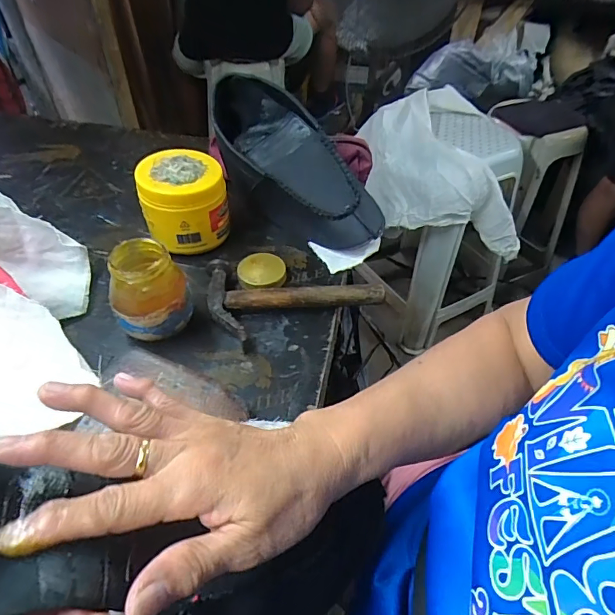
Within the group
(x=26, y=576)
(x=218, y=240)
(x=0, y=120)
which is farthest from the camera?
(x=0, y=120)

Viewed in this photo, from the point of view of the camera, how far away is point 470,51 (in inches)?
53.71

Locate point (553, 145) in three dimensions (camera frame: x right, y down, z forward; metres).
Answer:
(0.649, -0.425, 1.130)

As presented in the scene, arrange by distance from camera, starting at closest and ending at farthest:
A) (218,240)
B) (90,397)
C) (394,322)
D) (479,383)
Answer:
1. (90,397)
2. (479,383)
3. (218,240)
4. (394,322)

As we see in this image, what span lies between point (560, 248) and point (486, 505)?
1.531 meters

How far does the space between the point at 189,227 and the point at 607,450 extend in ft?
1.410

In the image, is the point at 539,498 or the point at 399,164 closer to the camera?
the point at 539,498

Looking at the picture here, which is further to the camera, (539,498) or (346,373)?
(346,373)

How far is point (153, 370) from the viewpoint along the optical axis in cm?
39.8

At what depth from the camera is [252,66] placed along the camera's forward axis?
1.515 m

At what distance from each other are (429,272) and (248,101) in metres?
0.738

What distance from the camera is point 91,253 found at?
53.1 centimetres

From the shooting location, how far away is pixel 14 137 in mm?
726

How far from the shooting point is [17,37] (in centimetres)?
181.4

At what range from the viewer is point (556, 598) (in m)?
0.178

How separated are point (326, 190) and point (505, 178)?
2.325ft

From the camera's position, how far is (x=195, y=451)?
0.235 m

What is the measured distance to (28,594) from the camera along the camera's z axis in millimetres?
188

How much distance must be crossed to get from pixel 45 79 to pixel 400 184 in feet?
5.881

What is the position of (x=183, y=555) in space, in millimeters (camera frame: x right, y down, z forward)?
(-57, 114, 206)

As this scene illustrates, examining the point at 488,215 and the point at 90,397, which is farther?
the point at 488,215

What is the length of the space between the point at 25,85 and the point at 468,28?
1824mm

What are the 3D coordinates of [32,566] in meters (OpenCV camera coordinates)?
(-0.120, 0.113, 0.199)
